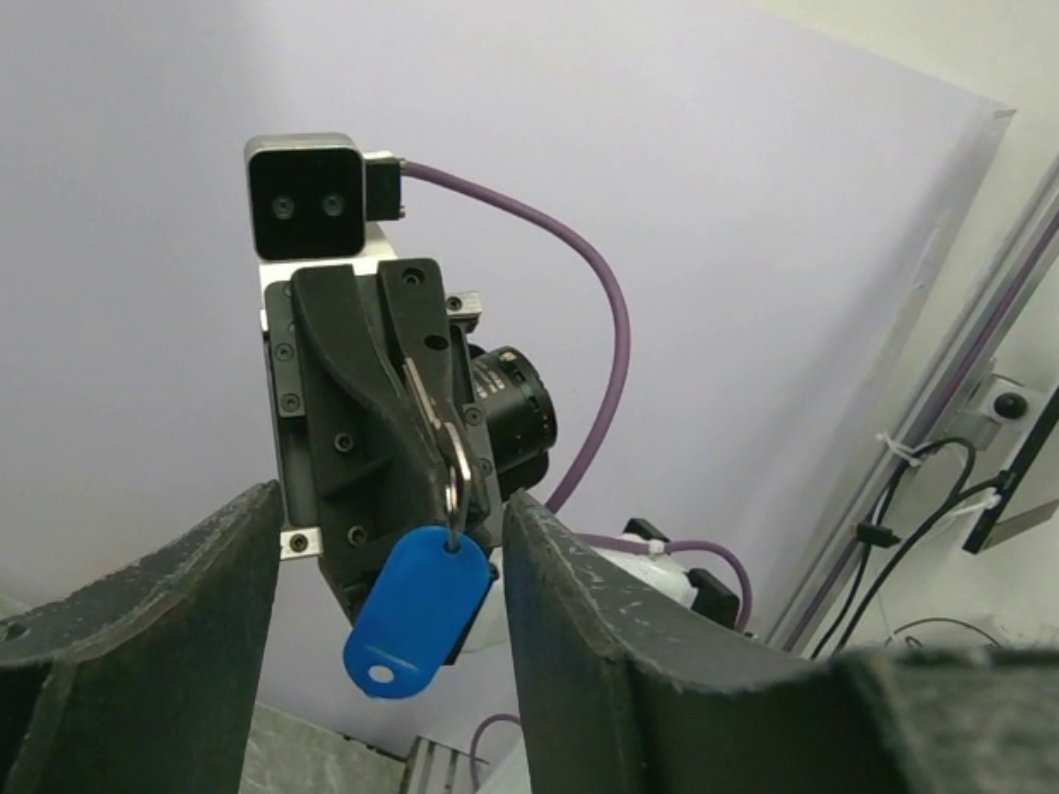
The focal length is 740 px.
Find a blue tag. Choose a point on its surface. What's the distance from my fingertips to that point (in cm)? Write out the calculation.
Where the fingertips would meet: pixel (390, 502), depth ≈ 14.9 cm
Blue tag: pixel (430, 589), depth ≈ 15.9 cm
Ahead = object depth − fingertip depth = 15.9 − 14.9 = 1.0 cm
Right of the fingertips ≈ 0.8 cm
Down from the fingertips ≈ 2.0 cm
Straight-line distance = √(ahead² + right² + down²) = √(1.0² + 0.8² + 2.0²) = 2.4 cm
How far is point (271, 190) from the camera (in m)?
0.265
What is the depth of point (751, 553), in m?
0.807
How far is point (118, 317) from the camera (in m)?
0.810
